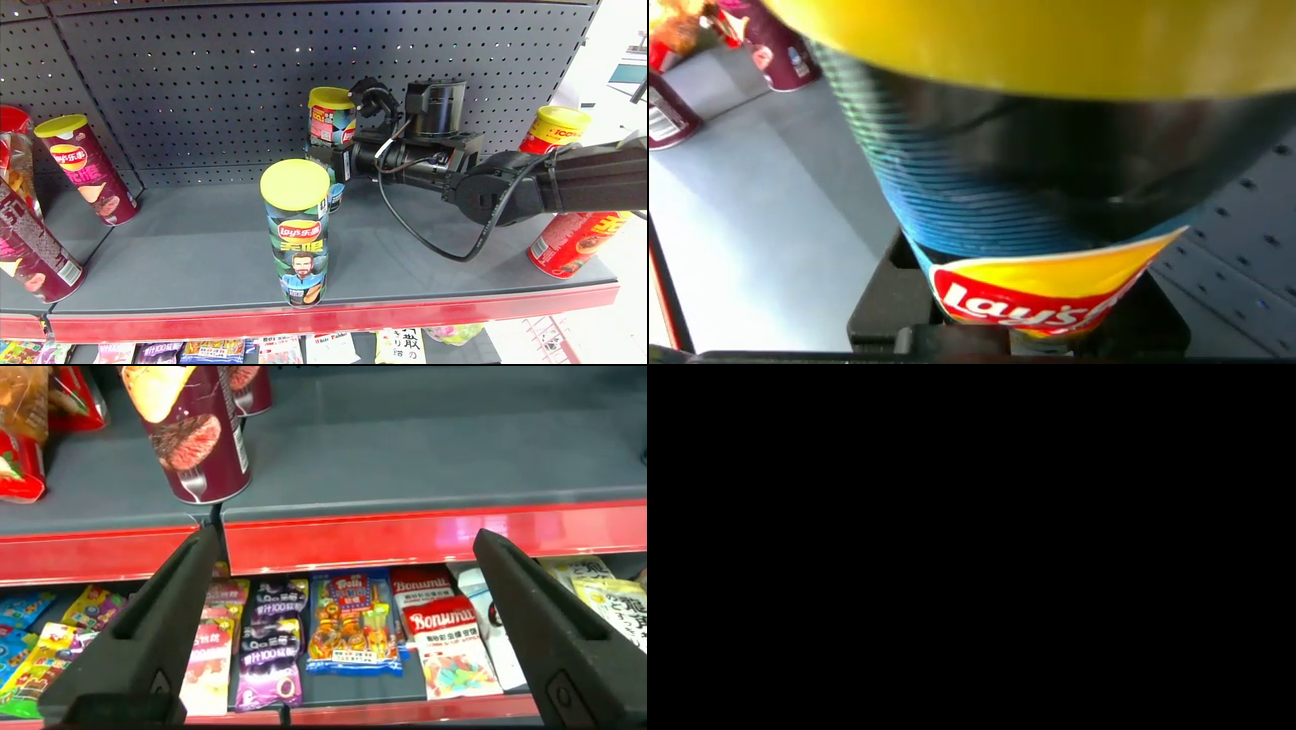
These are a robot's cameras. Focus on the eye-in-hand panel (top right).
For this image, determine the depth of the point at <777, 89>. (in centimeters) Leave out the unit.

43.9

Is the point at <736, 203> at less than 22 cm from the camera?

No

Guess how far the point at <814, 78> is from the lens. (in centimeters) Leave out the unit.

44.4

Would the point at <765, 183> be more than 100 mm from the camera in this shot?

Yes

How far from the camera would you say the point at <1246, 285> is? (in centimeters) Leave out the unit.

20.7

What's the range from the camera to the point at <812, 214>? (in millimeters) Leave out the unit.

309

